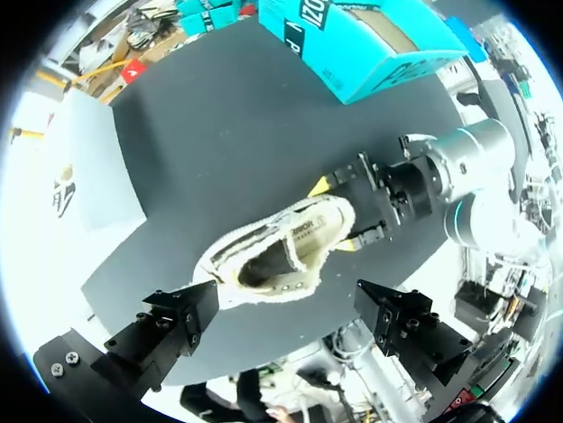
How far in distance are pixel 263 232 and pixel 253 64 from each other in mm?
301

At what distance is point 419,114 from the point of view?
305 millimetres

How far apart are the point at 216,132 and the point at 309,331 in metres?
0.395

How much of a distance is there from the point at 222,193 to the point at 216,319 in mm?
229

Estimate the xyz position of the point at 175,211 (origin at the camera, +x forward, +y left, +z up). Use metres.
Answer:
(0.281, 0.175, 0.002)

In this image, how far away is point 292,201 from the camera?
296 millimetres

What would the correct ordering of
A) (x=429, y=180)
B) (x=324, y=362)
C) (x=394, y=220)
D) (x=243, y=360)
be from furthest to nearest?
(x=324, y=362)
(x=243, y=360)
(x=394, y=220)
(x=429, y=180)

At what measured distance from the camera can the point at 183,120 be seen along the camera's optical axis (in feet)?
0.890

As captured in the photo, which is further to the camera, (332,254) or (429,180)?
(332,254)

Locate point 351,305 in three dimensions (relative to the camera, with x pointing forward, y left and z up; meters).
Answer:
(0.318, -0.134, -0.181)

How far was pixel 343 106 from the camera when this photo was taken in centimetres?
29.2

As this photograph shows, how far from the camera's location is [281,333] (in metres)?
0.310

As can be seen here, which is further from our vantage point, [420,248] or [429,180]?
[420,248]

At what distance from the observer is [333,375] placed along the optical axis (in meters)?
0.790

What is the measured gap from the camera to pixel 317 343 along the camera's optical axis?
2.805 ft

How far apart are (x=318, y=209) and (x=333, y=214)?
0.028 metres

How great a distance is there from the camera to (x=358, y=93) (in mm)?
250
